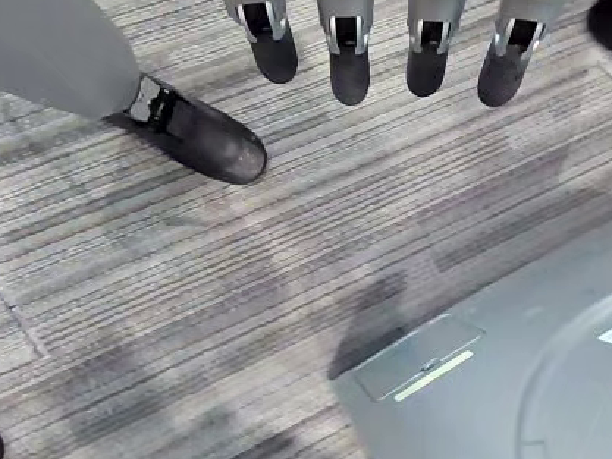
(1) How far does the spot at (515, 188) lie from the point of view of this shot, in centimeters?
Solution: About 58.7 centimeters
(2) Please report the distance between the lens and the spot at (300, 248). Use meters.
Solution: About 0.546 meters
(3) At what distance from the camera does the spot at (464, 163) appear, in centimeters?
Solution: About 57.6 centimeters
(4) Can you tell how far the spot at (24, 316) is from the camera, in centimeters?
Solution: About 52.3 centimeters
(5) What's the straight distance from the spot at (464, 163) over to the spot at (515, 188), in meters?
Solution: About 0.086 meters
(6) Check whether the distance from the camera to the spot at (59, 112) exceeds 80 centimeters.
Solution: No
